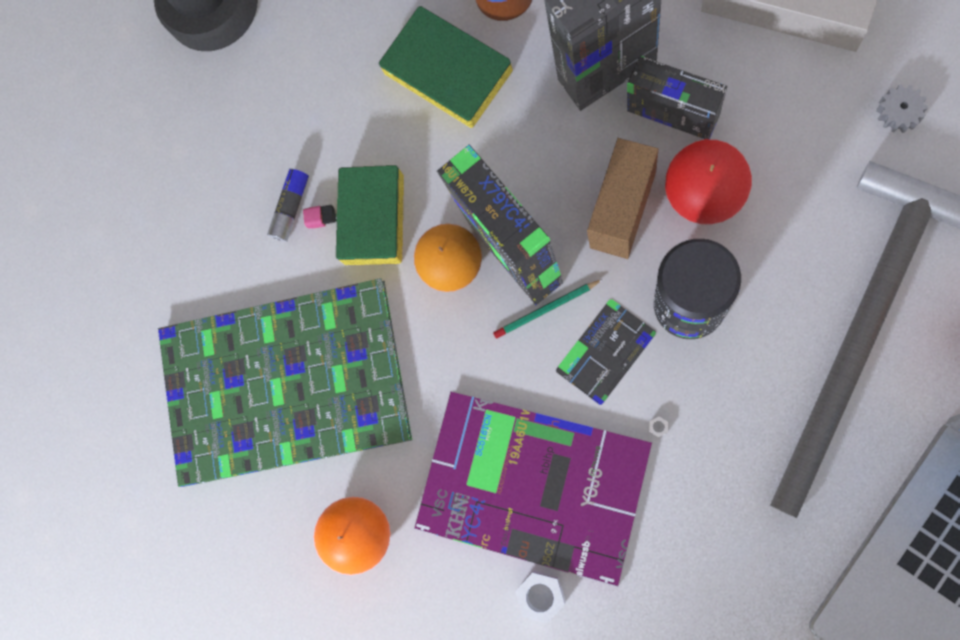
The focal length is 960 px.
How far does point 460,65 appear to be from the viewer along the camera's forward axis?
929 millimetres

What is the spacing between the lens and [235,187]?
3.181 feet

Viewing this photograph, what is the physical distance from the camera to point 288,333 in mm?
921

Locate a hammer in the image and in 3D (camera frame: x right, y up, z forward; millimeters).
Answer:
[865,320], at (335, 0, 832)

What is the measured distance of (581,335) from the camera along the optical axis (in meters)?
0.891

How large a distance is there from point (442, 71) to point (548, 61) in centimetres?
10.5

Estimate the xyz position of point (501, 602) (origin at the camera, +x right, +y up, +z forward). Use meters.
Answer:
(0.019, -0.255, 0.863)

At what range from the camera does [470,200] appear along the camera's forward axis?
74.5 centimetres

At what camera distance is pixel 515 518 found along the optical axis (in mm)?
864

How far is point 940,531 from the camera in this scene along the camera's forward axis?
0.806m

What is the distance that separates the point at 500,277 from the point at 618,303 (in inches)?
4.50

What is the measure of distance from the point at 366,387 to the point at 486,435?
0.122 m

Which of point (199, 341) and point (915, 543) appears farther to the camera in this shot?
point (199, 341)

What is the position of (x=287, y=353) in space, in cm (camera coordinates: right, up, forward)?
(-18.5, -3.2, 91.8)

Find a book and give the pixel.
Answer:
[534,487]

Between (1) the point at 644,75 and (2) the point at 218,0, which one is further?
(2) the point at 218,0

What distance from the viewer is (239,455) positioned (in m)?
0.909

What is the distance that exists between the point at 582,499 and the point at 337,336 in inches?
10.85

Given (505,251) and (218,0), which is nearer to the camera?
(505,251)
